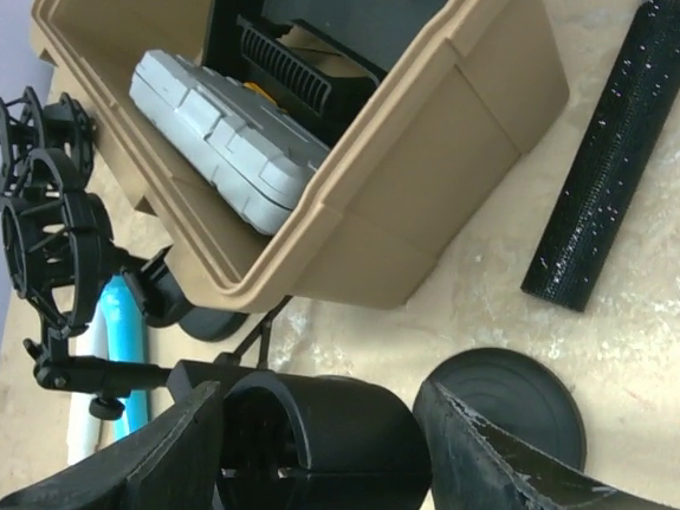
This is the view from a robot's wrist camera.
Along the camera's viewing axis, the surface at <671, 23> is 25.2 cm out.
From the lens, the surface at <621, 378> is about 27.3 cm away.
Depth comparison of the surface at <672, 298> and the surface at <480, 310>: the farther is the surface at <480, 310>.
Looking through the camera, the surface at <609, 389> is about 27.6 cm away.
